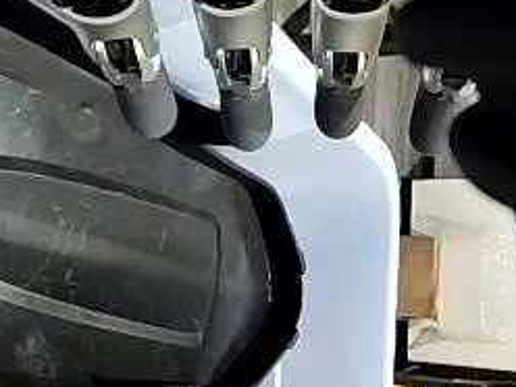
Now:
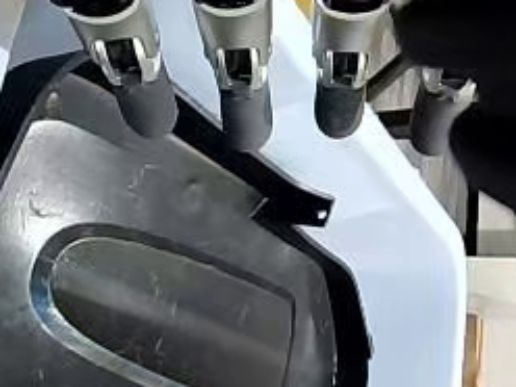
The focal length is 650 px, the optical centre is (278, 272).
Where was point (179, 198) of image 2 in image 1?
[74, 124]
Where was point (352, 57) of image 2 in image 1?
on the gripper
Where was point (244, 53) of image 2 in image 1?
on the gripper
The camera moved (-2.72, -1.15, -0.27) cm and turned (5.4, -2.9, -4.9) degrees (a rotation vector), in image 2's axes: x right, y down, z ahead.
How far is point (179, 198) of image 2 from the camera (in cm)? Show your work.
Match in image 1: (74, 124)
Lens distortion: small
With the camera's turn undone = (74, 124) rotated by (-5.4, 2.9, 4.9) degrees = (123, 174)
Parallax in x = 123 - 179 = -56 px
Pixels from centre = 123 - 278 = -155 px
Depth = (focal length * move right - pixels from centre * move ahead) / parallax = (650 * (-2.72) - (-155) * (-0.27)) / (-56) = (-1768 - 41.85) / (-56) = -1809.85 / (-56) = 32.3 cm
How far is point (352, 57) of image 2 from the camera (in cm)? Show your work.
Match in image 1: it moves with the camera, so can't triangulate
Depth: about 15.3 cm
